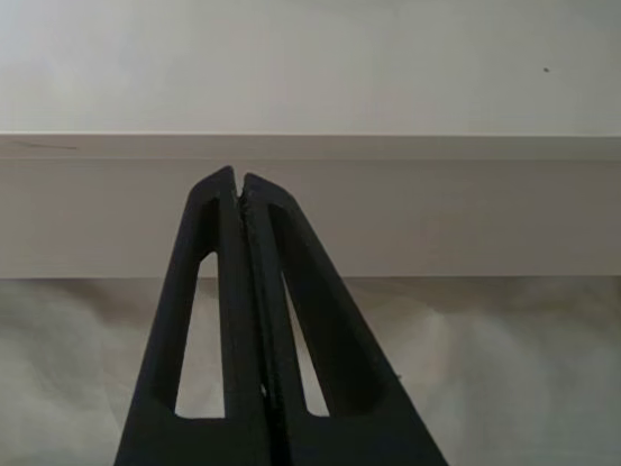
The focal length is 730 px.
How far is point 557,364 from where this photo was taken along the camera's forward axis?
69.4cm

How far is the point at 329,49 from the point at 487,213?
4.64 inches

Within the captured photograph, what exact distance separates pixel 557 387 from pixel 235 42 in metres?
0.470

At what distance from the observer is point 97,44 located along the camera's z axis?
37.4 cm

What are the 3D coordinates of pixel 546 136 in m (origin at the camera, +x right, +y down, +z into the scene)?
(0.106, -0.045, 0.359)

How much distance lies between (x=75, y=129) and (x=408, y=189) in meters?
0.163

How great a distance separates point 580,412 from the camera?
721 mm

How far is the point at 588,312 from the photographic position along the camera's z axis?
0.707 metres

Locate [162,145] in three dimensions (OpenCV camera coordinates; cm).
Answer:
(-6.8, -4.1, 32.8)

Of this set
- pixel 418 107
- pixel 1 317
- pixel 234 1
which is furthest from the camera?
pixel 1 317

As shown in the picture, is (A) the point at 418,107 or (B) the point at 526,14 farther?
(B) the point at 526,14

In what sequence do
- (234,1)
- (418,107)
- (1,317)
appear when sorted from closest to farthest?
(418,107) < (234,1) < (1,317)

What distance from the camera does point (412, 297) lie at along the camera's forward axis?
0.642 meters

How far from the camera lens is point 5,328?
60.9 cm

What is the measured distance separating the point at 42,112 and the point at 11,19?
96mm

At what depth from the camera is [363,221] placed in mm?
382

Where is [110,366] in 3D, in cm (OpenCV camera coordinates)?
(-17.5, 11.7, 62.0)

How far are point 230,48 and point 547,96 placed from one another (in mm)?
160

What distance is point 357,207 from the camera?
0.374 m

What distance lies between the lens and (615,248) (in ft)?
1.403

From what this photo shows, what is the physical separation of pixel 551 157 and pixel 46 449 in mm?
500

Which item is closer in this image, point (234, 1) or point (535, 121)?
point (535, 121)

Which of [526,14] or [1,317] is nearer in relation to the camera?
[526,14]
